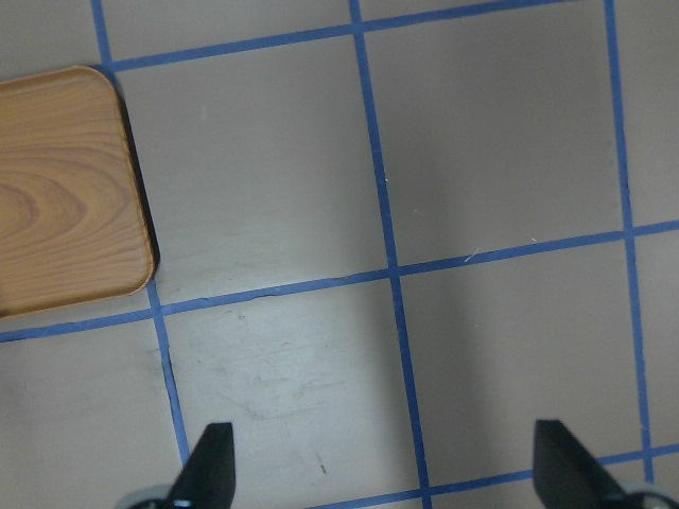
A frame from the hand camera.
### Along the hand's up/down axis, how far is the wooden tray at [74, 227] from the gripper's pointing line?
Up by 5.2 centimeters.

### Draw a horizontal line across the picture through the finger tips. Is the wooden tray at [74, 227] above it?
Yes.

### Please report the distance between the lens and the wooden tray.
About 47.7 centimeters.

